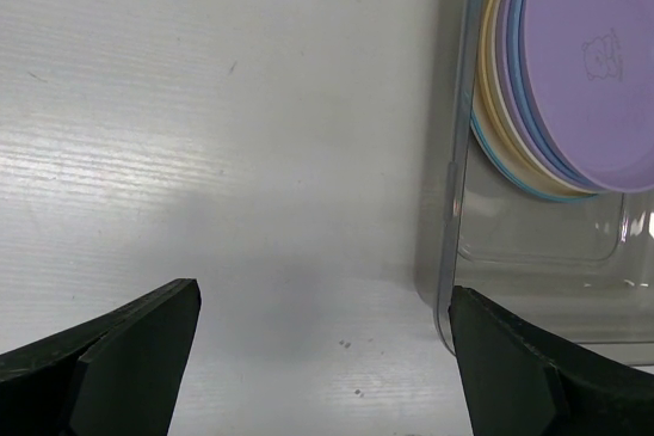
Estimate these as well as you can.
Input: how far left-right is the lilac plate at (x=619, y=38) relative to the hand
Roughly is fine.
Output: 21 cm right
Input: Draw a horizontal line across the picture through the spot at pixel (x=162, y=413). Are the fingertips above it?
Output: yes
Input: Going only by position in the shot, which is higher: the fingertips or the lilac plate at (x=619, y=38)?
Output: the lilac plate at (x=619, y=38)
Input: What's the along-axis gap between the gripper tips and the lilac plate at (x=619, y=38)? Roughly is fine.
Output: approx. 25 cm
